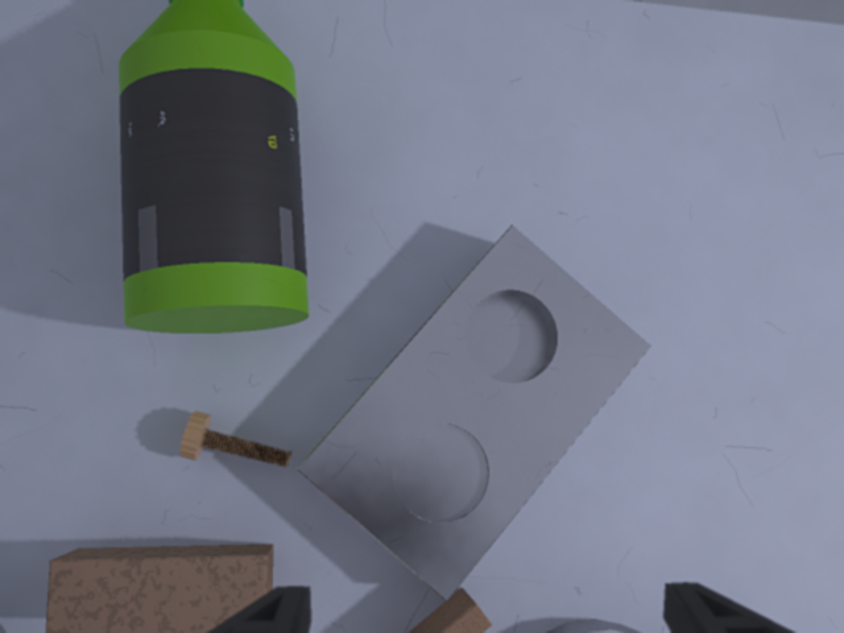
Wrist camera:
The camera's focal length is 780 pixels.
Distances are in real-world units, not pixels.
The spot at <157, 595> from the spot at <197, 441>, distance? 58 millimeters.
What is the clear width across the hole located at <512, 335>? 38 millimeters.
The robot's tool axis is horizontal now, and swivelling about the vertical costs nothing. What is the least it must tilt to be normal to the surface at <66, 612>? 90 degrees.
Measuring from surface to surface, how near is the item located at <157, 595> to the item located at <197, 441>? 31 millimeters.
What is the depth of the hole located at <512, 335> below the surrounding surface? 13 millimeters.
